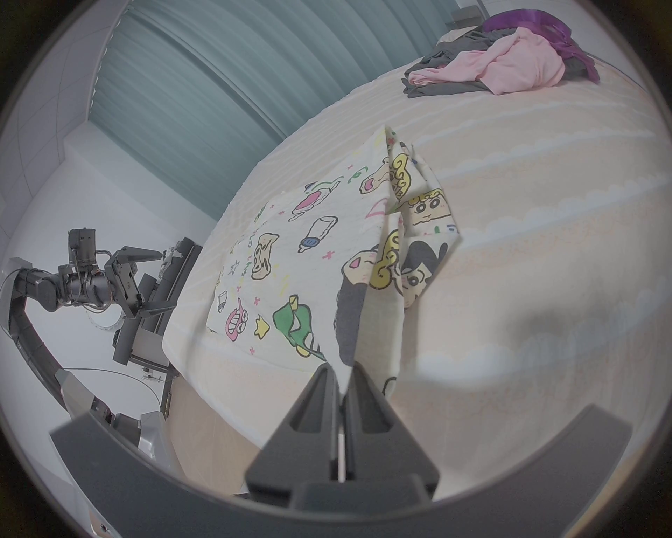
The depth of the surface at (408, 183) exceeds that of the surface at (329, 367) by 5.1 centimetres.
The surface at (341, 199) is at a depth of 14.5 centimetres.
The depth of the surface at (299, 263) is 12.8 centimetres.
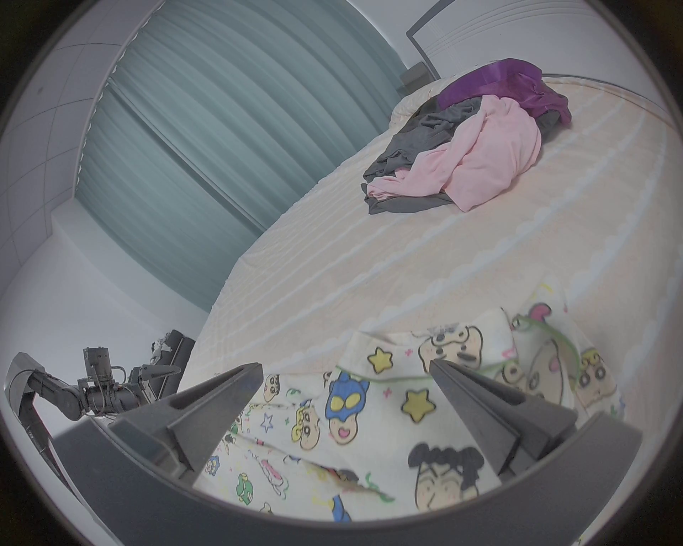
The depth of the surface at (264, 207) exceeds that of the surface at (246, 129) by 39.5 centimetres.
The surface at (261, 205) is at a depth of 142.4 centimetres.
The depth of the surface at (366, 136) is 116.3 centimetres.
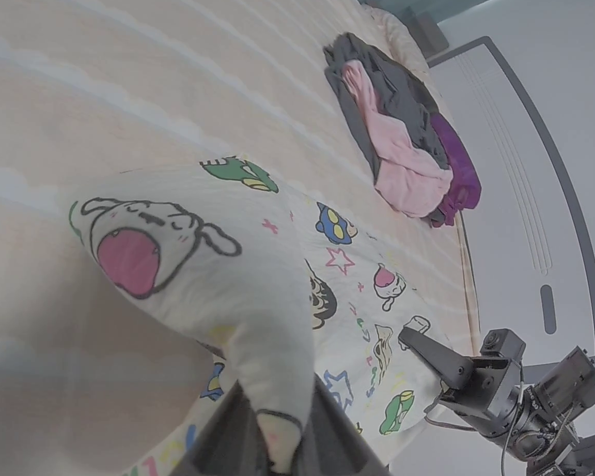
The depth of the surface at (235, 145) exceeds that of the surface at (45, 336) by 11.7 centimetres.
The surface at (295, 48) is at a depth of 32.6 centimetres.
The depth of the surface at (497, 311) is 78.0 centimetres.
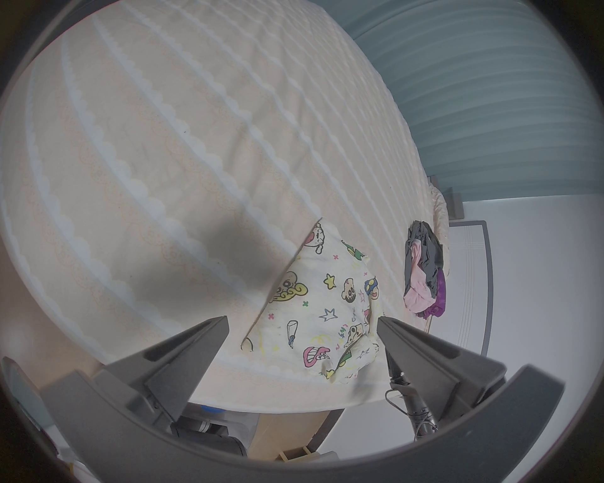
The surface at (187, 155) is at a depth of 13.6 centimetres.
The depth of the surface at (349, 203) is 30.4 centimetres.
